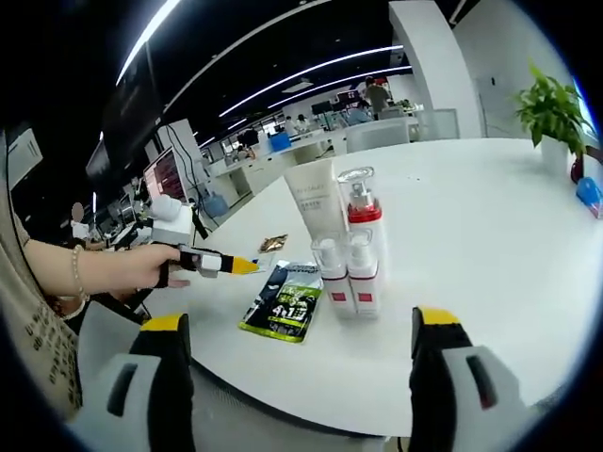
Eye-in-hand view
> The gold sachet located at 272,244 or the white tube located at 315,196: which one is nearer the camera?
The white tube.
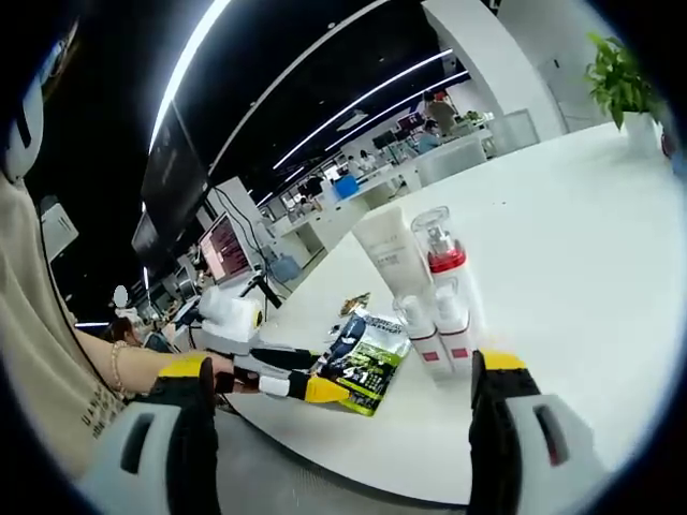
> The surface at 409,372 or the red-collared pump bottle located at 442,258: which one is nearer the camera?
The red-collared pump bottle located at 442,258.
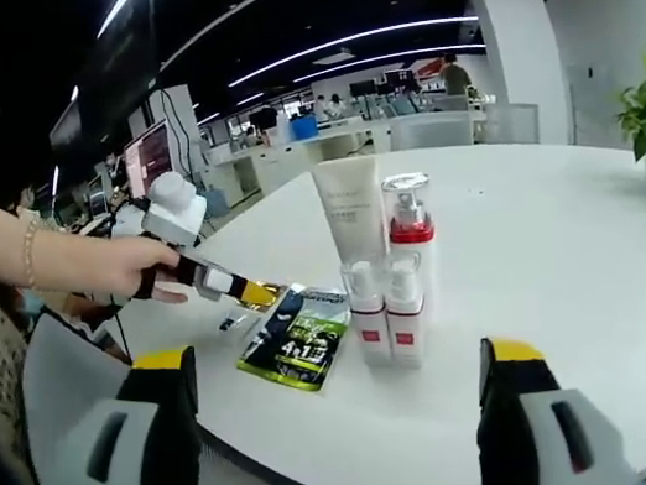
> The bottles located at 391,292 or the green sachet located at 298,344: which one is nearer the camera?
The bottles.
